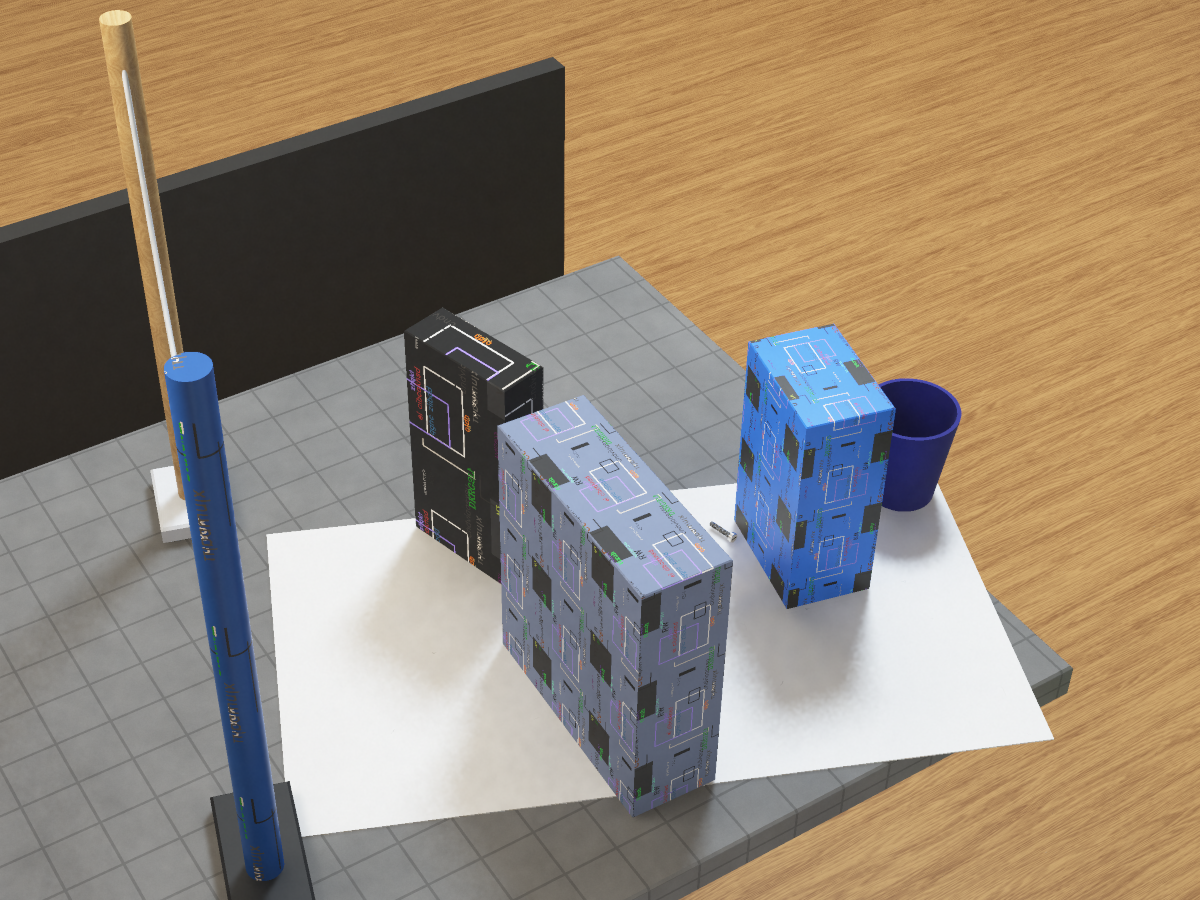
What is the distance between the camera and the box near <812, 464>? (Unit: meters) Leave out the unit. 1.31
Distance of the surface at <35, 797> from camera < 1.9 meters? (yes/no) yes
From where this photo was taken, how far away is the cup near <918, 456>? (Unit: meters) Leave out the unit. 1.43
